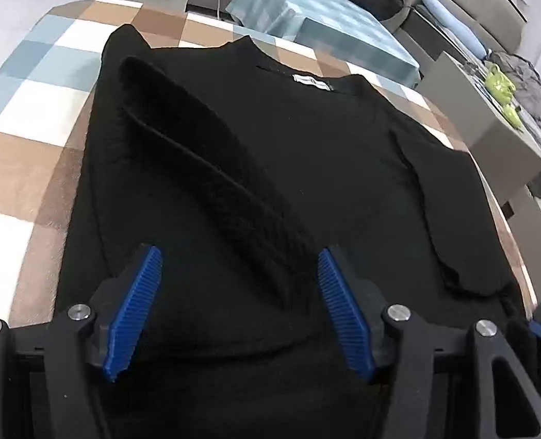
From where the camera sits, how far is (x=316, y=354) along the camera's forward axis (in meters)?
0.216

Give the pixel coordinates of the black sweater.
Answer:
[247, 152]

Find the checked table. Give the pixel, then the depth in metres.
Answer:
(5,163), 0.184 metres

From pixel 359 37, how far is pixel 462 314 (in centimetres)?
111.3

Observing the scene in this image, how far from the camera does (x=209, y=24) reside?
0.420 metres

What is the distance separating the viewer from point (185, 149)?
0.226 m

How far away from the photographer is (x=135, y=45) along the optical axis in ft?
0.852

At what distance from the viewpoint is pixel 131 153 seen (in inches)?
8.62

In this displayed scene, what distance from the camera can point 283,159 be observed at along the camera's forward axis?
313mm

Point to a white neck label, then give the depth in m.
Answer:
(312, 82), 0.430 m

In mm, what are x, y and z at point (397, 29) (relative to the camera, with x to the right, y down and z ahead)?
(1238, -1697, 2411)

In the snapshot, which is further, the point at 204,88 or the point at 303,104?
the point at 303,104

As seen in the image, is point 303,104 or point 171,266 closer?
point 171,266

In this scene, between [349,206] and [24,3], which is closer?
[349,206]

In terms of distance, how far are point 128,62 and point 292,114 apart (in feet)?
0.647

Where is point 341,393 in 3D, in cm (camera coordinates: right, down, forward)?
(5.4, 12.9, 20.5)

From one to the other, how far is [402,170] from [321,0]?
122.0cm

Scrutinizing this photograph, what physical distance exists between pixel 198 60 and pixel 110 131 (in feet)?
0.591

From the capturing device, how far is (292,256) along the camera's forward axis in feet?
0.739

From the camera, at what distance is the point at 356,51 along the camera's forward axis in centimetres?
108.7
